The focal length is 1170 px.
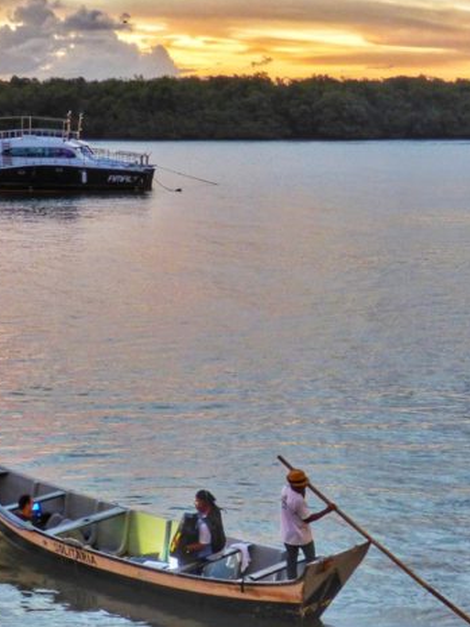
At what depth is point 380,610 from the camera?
19199mm

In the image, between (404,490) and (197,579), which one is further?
(404,490)

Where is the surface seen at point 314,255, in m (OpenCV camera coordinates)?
(4.45, -3.24, 65.80)

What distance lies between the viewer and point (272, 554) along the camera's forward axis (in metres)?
18.6

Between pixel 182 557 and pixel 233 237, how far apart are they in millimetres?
57341

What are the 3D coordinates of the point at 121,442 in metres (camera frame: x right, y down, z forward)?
(-2.67, 3.05, 27.56)

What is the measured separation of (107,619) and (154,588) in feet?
3.10

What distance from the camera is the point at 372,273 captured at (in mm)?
58021

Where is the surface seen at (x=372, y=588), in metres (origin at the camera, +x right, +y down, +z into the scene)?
(2.35, 4.69, 19.98)

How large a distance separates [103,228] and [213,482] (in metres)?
55.6

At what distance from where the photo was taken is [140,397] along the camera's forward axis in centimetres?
3153

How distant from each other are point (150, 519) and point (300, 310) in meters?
26.4

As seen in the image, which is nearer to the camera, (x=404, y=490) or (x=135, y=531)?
(x=135, y=531)

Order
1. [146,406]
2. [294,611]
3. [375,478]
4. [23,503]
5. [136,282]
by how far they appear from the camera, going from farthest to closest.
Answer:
[136,282] > [146,406] > [375,478] > [23,503] > [294,611]

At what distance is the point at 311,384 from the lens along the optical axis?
3325cm

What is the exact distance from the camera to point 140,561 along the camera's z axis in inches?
760

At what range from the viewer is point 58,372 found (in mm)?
34368

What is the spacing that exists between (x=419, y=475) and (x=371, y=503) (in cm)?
217

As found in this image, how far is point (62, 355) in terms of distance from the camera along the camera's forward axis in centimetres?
3696

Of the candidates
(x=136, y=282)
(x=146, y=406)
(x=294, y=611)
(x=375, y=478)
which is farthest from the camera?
(x=136, y=282)

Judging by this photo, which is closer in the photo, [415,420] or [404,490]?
[404,490]

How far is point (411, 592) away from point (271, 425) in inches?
383

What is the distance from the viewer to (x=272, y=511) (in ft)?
76.5
